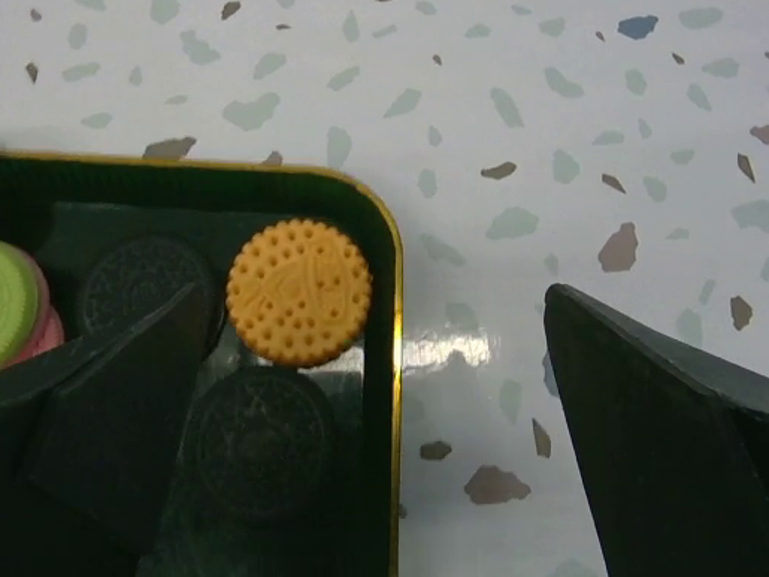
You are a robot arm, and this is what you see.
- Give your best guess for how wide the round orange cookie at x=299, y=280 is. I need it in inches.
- about 1.8 in
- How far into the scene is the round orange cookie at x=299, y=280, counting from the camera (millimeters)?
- about 191 mm
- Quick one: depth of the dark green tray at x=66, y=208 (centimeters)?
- about 20.7 cm
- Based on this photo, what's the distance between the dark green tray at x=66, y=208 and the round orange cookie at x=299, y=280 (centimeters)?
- about 9.0 cm
